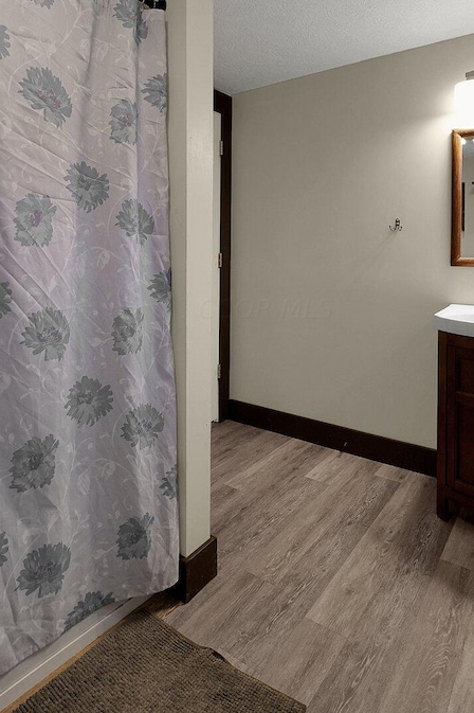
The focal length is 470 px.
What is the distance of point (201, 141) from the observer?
1.67 m

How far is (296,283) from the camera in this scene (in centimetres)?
315

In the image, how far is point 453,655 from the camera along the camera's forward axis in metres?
1.56

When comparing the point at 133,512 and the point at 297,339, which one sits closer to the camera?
the point at 133,512

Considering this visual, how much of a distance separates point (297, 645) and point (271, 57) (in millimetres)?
2879

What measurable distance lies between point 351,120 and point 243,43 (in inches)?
30.4

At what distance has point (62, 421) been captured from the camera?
4.83ft

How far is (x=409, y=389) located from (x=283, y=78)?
2163 mm

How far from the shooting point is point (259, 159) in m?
3.19

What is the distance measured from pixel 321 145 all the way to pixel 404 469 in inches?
81.5

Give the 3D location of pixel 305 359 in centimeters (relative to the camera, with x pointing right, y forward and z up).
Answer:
(47, 319, -1)

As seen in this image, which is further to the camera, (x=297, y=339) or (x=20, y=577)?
(x=297, y=339)

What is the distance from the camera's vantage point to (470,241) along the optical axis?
7.88 feet

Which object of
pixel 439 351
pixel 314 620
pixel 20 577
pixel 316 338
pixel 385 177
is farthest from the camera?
pixel 316 338

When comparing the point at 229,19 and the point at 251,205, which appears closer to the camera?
the point at 229,19

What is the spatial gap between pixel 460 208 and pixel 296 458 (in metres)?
1.75

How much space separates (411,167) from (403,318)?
2.84ft

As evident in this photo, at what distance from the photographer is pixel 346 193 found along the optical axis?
9.24 ft

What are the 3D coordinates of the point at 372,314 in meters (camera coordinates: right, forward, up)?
(0.84, 2.83, 0.27)

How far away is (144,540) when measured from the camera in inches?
66.9

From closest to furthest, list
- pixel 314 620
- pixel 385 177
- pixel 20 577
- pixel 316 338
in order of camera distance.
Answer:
1. pixel 20 577
2. pixel 314 620
3. pixel 385 177
4. pixel 316 338

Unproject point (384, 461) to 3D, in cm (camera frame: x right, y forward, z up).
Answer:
(91, 291, -63)

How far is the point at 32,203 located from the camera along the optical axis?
133 centimetres
